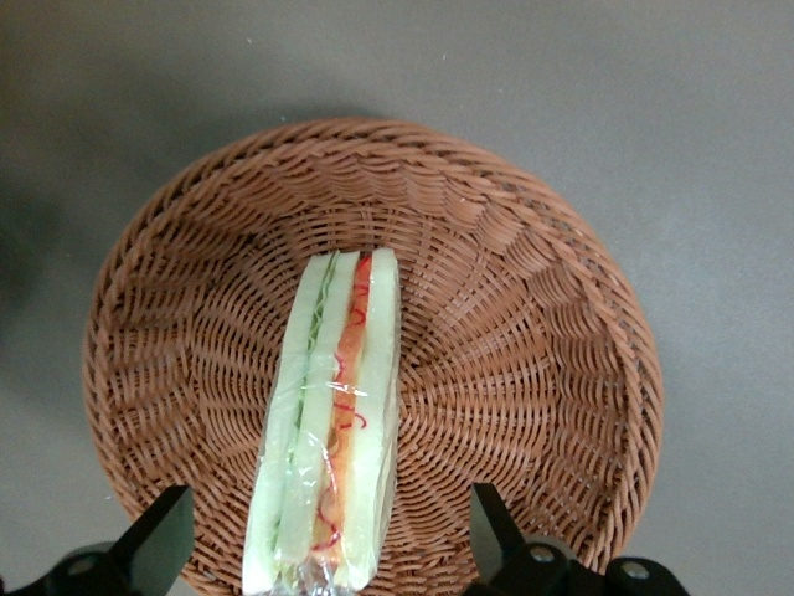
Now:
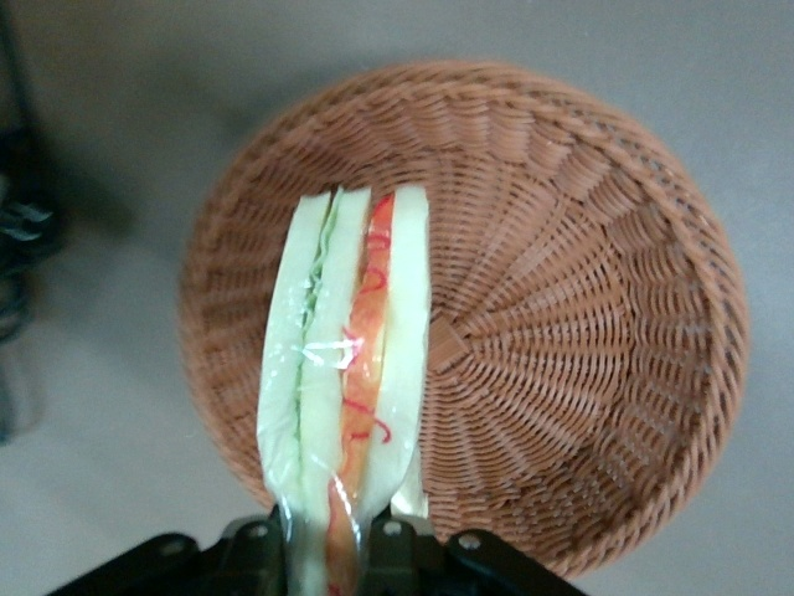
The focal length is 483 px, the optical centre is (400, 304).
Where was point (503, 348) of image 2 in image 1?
[429, 402]
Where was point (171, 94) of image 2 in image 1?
[78, 140]
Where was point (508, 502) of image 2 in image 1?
[442, 559]
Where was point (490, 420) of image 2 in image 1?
[421, 475]
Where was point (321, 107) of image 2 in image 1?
[227, 162]
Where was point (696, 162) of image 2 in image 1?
[611, 215]
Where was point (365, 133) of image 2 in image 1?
[277, 186]
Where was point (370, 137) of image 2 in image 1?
[283, 190]
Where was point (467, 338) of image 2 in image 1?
hidden
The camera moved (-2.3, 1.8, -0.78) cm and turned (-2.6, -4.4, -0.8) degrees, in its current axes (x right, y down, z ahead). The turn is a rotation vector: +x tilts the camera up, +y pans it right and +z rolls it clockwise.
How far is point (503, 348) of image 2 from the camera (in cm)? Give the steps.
Same point in image 1: (429, 402)
Lens distortion: small
With the camera's turn undone = (429, 402) rotated by (2.6, 4.4, 0.8) degrees = (465, 381)
Disparity in x = 465 - 503 = -38 px
Pixels from centre = 465 - 400 = 65 px
Depth = (focal length * move right - pixels from centre * move ahead) / disparity = (483 * (-2.3) - 65 * (-0.78)) / (-38) = (-1110.9 - (-50.7)) / (-38) = -1060.2 / (-38) = 27.9 cm
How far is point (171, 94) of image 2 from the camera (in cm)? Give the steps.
Same point in image 1: (78, 140)
Lens distortion: small
With the camera's turn undone = (78, 140) rotated by (2.6, 4.4, 0.8) degrees = (127, 119)
Disparity in x = 127 - 171 = -44 px
Pixels from centre = 127 - 400 = -273 px
Depth = (focal length * move right - pixels from centre * move ahead) / disparity = (483 * (-2.3) - (-273) * (-0.78)) / (-44) = (-1110.9 - 212.94) / (-44) = -1323.84 / (-44) = 30.1 cm
